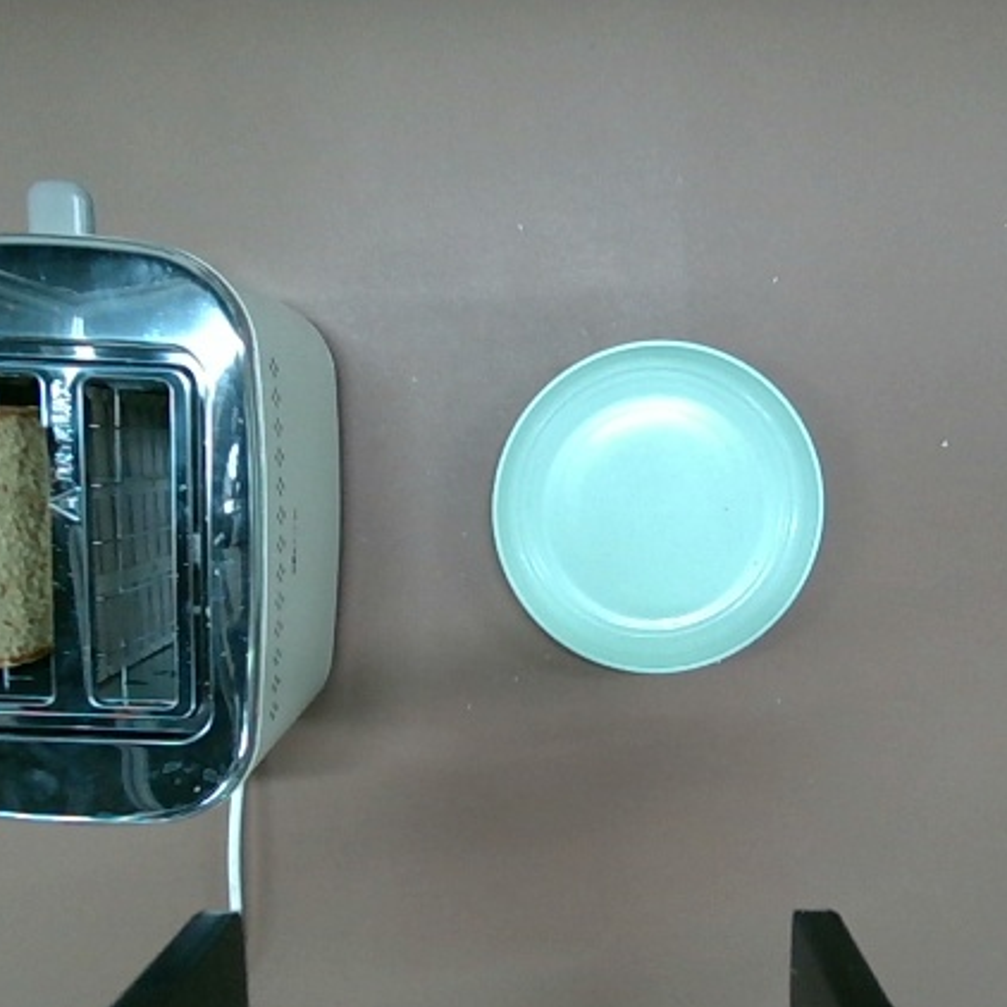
Q1. Is the blue plate @ 659,504 narrower than 0.094 metres or not? Format: JSON
A1. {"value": false}

Q2. With the blue plate @ 659,504 as the goal, is the required motion of the toaster @ 182,397 to the left or to the right in the image? Format: JSON
A2. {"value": "right"}

Q3. The blue plate @ 659,504 is where the toaster @ 182,397 needs to go. Does it have to move closer to the camera or farther from the camera? Format: JSON
A3. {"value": "farther"}

